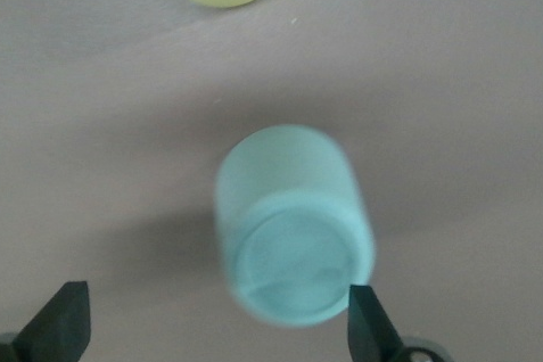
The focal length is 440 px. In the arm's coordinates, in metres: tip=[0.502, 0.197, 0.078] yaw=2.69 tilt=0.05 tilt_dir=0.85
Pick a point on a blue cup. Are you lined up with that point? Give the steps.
Blue cup: at (293, 229)
Going straight down, the gripper lands at: (224, 284)
Gap right in the picture ≈ 0.026 m
Gap up in the picture ≈ 0.025 m
Picture right, in the arm's axes = (cos(yaw), sin(yaw)) = (cos(2.69), sin(2.69)) = (-0.900, 0.436)
Picture up, in the arm's axes = (-sin(yaw), cos(yaw)) = (-0.436, -0.900)
Move = gap right × picture right + gap up × picture up = 0.026 × (-0.900, 0.436) + 0.025 × (-0.436, -0.900) = (-0.034, -0.011) m
Target = tip + move = (0.502, 0.197) + (-0.034, -0.011) = (0.468, 0.186) m
Length of the move = √((-0.034)² + (-0.011)²) = 0.036 m
Lined up (within 0.02 m)? 0.036 ≥ 0.02, so no
